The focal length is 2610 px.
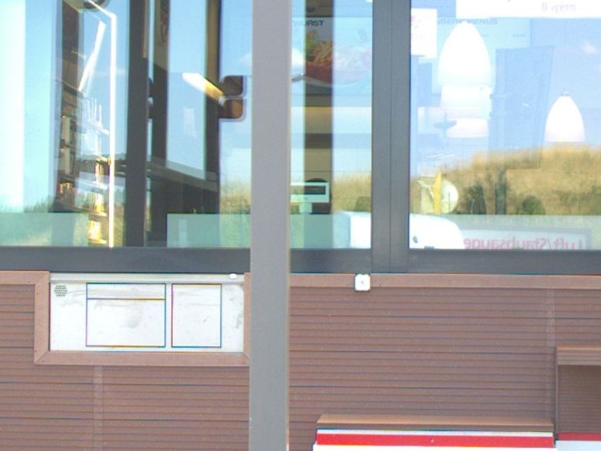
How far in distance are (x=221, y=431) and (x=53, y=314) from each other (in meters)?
0.89

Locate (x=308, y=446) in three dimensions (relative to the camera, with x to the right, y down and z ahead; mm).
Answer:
(29, 825, 9810)

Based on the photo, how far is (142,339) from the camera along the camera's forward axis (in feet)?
37.2

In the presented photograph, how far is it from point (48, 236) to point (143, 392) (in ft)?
2.66

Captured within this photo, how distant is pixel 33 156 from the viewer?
37.9 ft

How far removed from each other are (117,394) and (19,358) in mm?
460

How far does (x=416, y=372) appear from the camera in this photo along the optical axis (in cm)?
1123

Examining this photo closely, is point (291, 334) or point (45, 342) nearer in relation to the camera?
point (291, 334)

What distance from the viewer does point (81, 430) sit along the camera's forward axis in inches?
445

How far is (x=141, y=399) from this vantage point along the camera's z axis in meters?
11.3

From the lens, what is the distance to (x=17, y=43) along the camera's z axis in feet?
37.7

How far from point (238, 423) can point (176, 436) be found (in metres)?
0.28

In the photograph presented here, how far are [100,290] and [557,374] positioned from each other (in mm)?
2004

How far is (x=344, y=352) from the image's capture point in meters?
11.2

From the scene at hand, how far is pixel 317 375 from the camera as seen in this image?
1126 centimetres

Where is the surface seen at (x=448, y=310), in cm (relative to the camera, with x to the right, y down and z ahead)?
(63, 36, 1121)

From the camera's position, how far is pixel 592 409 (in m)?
11.1

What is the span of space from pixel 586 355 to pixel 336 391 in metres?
1.13

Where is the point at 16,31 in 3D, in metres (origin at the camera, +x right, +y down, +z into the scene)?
(-1.25, -0.85, 11.54)

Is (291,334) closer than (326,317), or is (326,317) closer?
(291,334)
